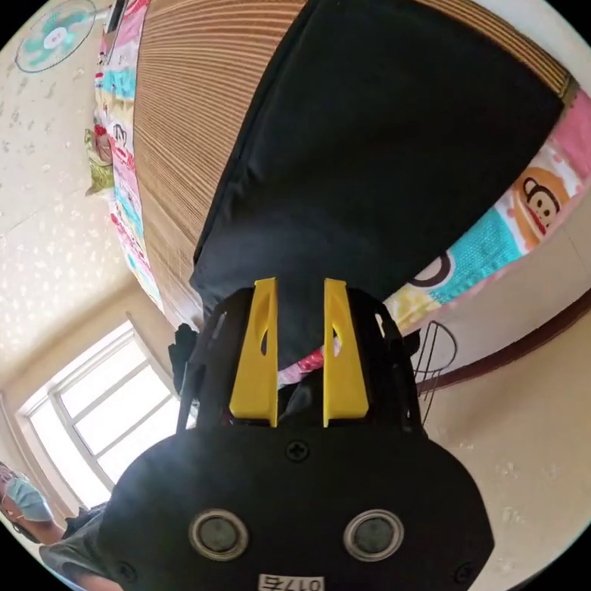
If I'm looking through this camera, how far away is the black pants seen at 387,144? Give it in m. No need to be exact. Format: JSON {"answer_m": 0.17}
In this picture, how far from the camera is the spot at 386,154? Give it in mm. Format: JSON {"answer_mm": 182}
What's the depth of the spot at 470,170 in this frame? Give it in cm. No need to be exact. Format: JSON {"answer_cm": 14}
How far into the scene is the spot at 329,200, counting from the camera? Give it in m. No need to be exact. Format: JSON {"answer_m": 0.25}
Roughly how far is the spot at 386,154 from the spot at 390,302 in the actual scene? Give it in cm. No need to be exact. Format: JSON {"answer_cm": 19}
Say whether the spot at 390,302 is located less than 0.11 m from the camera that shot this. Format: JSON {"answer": false}
